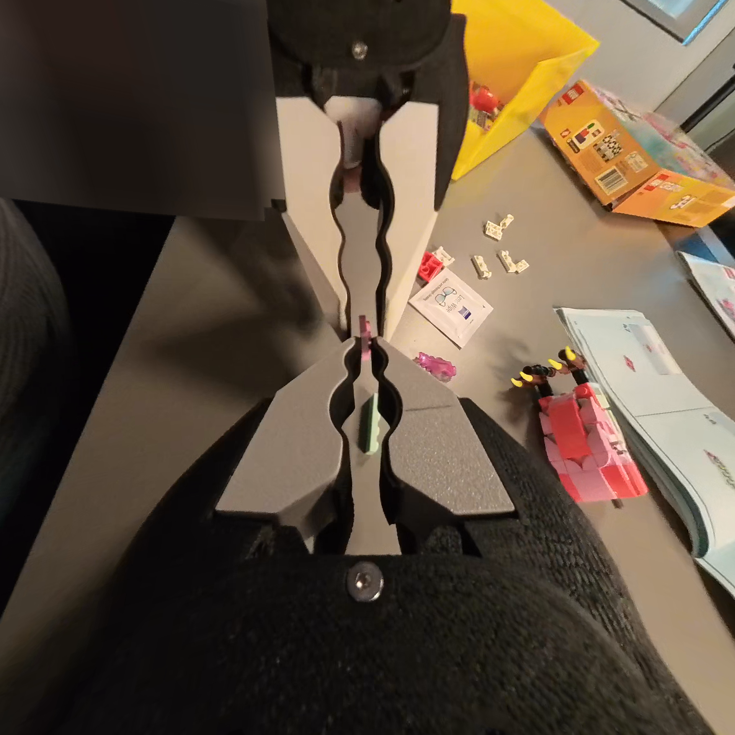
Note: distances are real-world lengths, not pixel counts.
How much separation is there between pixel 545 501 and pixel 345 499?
3.93 inches

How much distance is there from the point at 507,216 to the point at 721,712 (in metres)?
0.363

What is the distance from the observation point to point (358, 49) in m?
0.117

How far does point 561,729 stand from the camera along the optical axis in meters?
0.037

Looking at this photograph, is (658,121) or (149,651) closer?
(149,651)

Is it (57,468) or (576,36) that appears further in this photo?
(576,36)

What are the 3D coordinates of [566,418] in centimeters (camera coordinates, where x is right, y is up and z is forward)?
(12.0, -3.1, 18.5)

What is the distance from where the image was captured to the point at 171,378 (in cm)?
14.7

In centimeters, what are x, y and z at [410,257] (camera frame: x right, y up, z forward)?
(1.9, 4.9, 13.8)

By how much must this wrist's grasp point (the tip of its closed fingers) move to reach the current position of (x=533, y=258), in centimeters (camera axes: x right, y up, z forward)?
(16.3, 9.3, 14.9)

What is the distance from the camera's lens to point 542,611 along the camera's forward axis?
4.7 centimetres

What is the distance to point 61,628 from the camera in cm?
10.1

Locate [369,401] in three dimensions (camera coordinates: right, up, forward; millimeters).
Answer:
(1, -19, 175)

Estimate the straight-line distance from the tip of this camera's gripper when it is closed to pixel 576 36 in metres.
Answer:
0.526

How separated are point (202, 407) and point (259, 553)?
0.344ft

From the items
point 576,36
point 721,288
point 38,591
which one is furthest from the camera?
point 721,288

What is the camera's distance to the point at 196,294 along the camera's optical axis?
0.558 ft

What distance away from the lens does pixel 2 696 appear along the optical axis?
0.091 m

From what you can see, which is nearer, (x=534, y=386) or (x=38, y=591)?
(x=38, y=591)

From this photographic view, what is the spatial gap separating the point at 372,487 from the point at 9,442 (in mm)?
181

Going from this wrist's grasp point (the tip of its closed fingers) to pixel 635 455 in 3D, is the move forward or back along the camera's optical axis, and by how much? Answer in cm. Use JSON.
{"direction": "forward", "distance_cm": 7.2}

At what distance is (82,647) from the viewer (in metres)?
0.101

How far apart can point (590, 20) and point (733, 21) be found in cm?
99.8

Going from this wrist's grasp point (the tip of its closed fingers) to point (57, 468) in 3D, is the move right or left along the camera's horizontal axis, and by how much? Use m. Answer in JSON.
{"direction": "left", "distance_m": 0.187}

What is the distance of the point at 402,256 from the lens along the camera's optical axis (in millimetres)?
137

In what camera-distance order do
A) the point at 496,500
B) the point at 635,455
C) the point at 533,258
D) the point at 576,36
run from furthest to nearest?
the point at 576,36 → the point at 533,258 → the point at 635,455 → the point at 496,500

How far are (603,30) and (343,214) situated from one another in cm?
336.5
